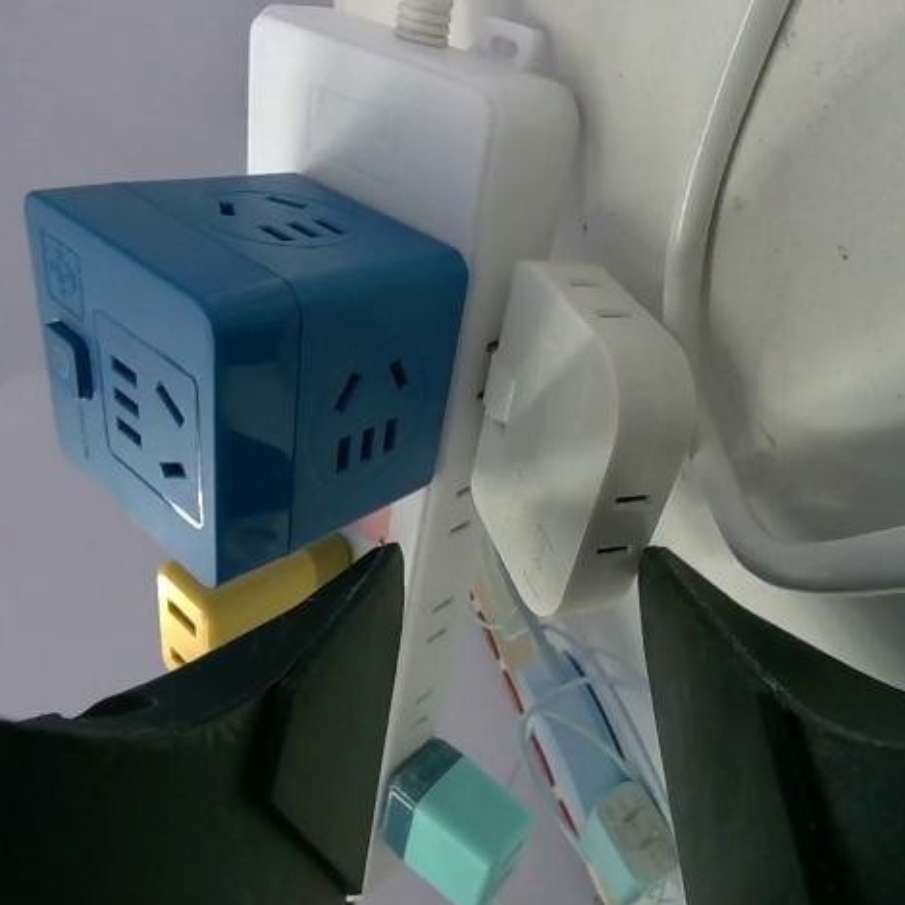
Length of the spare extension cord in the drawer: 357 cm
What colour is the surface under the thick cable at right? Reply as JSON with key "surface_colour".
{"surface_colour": "white"}
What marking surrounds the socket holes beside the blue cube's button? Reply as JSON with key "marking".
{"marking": "rounded rectangular outline"}
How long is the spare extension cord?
The spare extension cord is 357 cm long.
How far from the camera would you say the single white power strip at 399,97 is?
Estimated at 14.1 cm.
Follow the gripper's pointing line: does it get within 4 cm of the single white power strip at 399,97?
no
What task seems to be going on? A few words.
Gripping a white plug adapter
